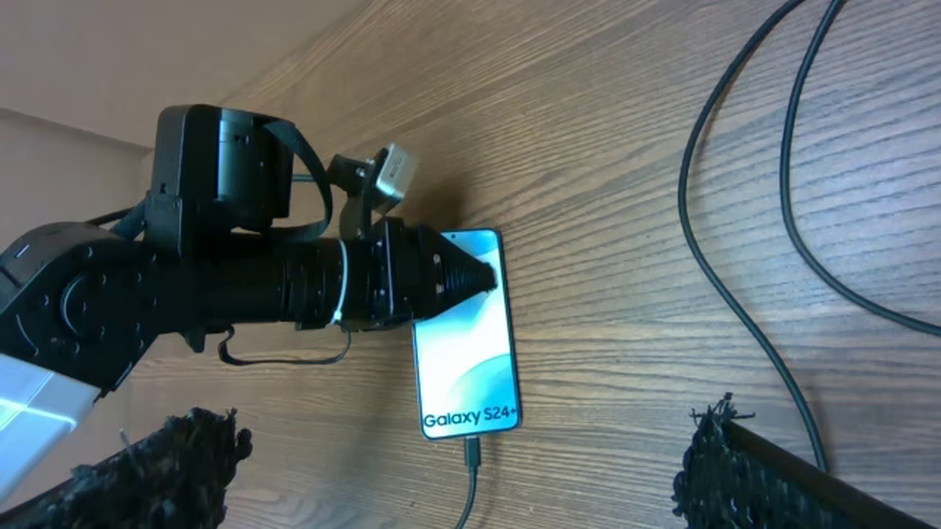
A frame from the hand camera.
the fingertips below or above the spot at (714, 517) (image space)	above
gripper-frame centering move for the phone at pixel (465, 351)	0.2 centimetres to the left, then 14.7 centimetres down
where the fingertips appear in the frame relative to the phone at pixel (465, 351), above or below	below
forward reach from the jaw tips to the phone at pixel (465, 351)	23.8 centimetres
